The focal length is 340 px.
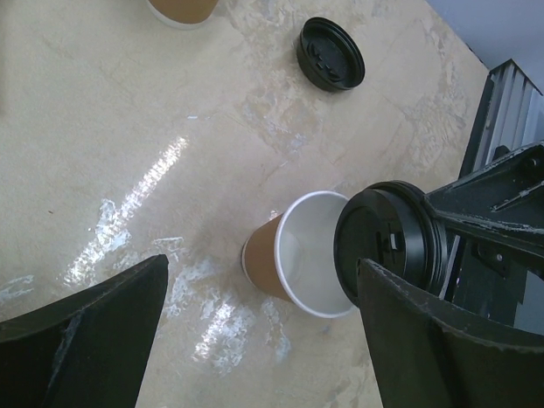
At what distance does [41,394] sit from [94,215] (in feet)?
0.712

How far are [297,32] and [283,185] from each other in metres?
0.190

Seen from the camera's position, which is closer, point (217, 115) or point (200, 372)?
point (200, 372)

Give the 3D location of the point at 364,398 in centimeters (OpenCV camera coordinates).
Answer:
(9.1, 19.3, 33.0)

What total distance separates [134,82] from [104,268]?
0.161 m

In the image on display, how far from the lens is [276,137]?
353mm

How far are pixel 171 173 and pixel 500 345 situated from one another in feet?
0.908

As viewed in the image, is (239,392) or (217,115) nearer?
(239,392)

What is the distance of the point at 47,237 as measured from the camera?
0.813ft

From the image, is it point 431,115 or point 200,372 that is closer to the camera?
point 200,372

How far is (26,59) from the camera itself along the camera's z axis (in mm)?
268

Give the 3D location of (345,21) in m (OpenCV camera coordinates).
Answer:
(0.094, -0.236, 0.439)

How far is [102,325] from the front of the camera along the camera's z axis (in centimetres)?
9.3

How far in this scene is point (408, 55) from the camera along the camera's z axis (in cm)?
48.1

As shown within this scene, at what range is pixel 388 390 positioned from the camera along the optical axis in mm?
104

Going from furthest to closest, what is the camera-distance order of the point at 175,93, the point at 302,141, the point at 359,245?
the point at 302,141 > the point at 175,93 > the point at 359,245

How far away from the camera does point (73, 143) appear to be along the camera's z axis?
10.59 inches

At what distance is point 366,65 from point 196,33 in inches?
8.64

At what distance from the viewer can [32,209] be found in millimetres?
248

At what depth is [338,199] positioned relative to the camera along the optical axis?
25.3 cm

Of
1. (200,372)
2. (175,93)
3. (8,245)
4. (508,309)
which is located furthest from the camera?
(508,309)

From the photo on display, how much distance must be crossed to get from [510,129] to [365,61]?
301 mm

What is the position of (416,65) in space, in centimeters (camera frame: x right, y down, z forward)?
(20.8, -19.9, 48.5)
